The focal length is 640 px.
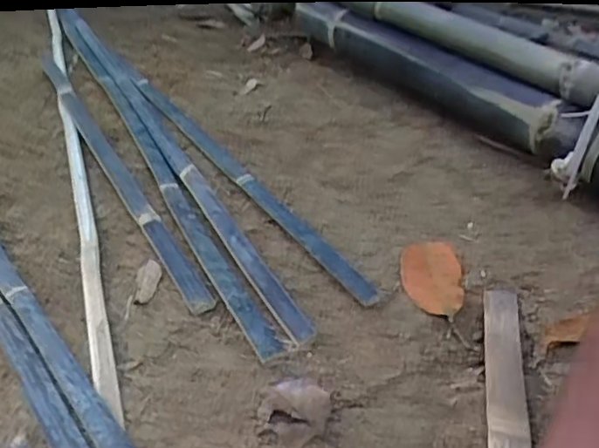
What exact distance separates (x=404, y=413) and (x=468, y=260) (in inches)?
9.21

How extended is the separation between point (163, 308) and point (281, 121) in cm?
48.6

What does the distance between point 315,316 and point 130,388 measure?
21.2 centimetres

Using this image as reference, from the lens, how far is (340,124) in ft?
3.49

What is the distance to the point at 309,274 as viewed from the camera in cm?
77.0

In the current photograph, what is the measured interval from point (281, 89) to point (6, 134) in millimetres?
536

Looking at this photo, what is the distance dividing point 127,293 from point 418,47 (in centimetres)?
57.9

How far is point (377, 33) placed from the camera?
3.533 ft

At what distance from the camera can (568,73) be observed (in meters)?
0.76

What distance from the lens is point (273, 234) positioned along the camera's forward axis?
0.85 metres

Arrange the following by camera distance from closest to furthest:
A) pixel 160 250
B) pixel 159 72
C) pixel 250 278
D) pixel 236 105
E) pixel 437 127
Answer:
pixel 250 278
pixel 160 250
pixel 437 127
pixel 236 105
pixel 159 72

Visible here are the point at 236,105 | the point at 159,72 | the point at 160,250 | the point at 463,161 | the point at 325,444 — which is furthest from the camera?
the point at 159,72

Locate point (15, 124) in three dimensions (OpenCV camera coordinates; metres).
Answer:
(-0.558, -0.196, 1.251)

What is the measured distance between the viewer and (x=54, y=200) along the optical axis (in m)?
0.98

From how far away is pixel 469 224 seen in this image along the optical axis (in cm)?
80.9

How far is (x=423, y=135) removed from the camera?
1013 millimetres

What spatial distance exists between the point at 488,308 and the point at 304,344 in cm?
20.3

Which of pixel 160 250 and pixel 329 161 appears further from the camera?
pixel 329 161

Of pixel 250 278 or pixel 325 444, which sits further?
pixel 250 278

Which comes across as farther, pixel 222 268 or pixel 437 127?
pixel 437 127

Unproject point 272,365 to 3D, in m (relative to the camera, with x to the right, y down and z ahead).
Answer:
(-0.027, 0.145, 0.652)

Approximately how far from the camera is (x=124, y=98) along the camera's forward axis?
1252mm

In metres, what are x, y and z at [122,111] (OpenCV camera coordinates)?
(-0.333, -0.213, 1.201)
